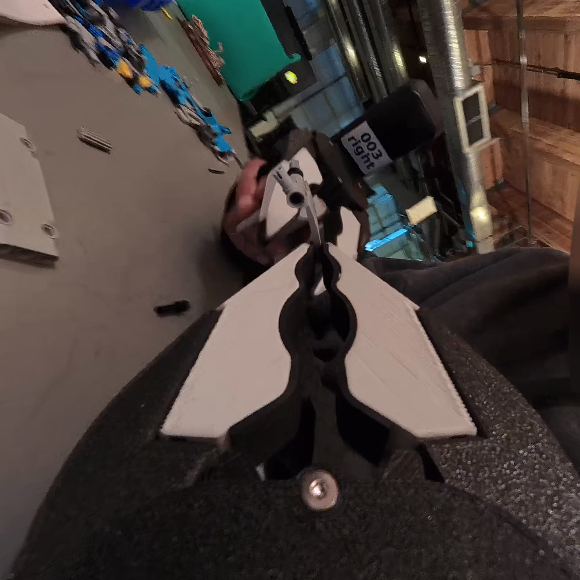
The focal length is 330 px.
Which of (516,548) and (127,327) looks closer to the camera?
(516,548)

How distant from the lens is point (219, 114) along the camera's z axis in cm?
76.3

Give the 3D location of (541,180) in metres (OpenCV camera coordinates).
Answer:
(3.063, -1.339, 3.631)

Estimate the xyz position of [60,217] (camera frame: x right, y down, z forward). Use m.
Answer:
(-0.107, -0.035, 0.167)

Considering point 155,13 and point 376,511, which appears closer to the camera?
point 376,511

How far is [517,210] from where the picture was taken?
4202mm

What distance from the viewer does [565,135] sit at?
3.033 metres

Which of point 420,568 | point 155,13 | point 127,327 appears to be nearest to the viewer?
point 420,568

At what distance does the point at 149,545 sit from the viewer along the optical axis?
1.95 inches

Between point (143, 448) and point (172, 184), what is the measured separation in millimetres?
281

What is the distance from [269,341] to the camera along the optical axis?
86 millimetres

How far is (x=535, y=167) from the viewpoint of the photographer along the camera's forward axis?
11.770 ft

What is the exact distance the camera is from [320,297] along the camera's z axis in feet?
1.269

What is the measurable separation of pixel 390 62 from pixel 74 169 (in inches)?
222.39

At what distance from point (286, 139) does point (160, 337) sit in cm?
14.4

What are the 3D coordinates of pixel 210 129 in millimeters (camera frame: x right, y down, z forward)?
(-110, -231, 476)

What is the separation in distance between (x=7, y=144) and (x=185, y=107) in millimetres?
390

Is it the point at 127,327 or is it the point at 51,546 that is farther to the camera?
the point at 127,327

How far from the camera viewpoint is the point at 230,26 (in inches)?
46.54

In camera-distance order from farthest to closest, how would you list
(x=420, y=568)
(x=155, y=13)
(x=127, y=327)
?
(x=155, y=13) > (x=127, y=327) > (x=420, y=568)

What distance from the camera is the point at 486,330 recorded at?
322mm

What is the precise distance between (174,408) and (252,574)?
0.035 meters
